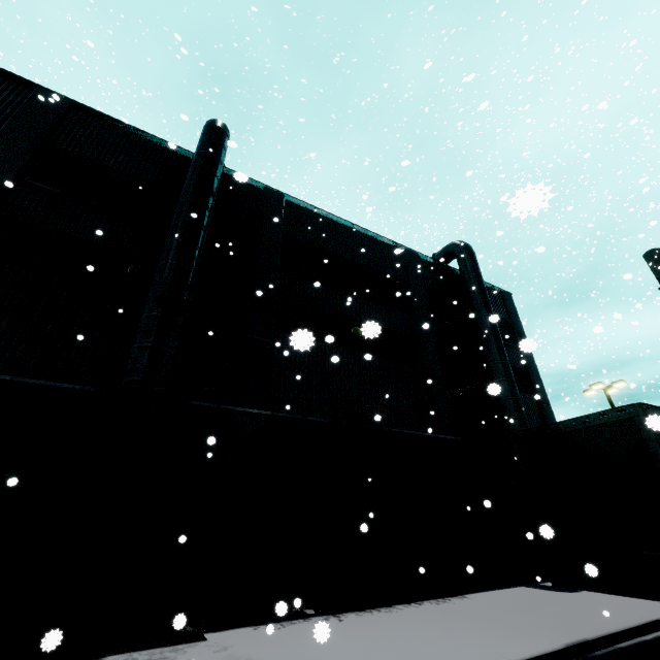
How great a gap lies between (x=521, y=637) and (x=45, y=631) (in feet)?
29.9

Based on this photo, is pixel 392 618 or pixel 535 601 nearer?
pixel 392 618

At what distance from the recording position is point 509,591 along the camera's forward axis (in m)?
10.8

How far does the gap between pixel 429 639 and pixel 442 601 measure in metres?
3.78

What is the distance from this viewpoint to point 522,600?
31.4 ft

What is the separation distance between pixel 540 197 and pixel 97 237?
12107 millimetres

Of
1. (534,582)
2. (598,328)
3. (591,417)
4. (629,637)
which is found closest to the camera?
(598,328)

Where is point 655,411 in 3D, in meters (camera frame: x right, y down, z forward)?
(5.77, 1.45, 5.86)

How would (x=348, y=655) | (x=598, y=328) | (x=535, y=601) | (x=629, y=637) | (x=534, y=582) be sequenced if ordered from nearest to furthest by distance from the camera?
(x=598, y=328), (x=348, y=655), (x=629, y=637), (x=535, y=601), (x=534, y=582)

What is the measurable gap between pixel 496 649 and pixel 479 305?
42.9 feet

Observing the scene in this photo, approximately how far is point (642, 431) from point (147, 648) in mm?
9820

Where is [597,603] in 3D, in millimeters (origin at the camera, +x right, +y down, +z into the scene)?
(7355, 7526, 9070)

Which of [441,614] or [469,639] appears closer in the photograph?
[469,639]

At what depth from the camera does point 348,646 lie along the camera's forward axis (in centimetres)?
620

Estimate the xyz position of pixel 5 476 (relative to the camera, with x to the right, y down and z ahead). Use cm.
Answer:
(-670, 303, 681)

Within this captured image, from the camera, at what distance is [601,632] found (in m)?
6.64

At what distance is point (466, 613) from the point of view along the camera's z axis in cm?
833

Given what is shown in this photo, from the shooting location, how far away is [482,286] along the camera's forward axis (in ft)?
54.7

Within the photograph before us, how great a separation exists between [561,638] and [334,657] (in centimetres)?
439

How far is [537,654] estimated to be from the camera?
5684 millimetres

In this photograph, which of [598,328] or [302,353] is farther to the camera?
[302,353]

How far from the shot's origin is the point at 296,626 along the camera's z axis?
7.43 metres

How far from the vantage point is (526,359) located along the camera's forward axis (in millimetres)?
18891
